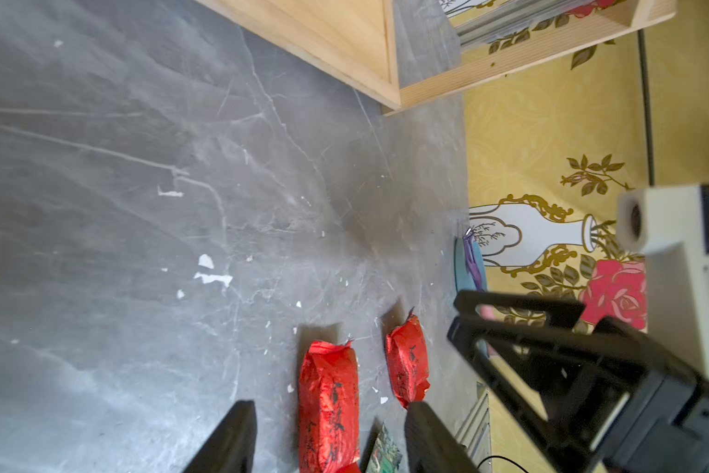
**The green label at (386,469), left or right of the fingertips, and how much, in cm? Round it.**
right: 6

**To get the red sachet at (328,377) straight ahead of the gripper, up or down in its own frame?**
down

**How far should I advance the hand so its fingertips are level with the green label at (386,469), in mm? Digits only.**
119

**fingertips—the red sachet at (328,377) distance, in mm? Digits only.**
130

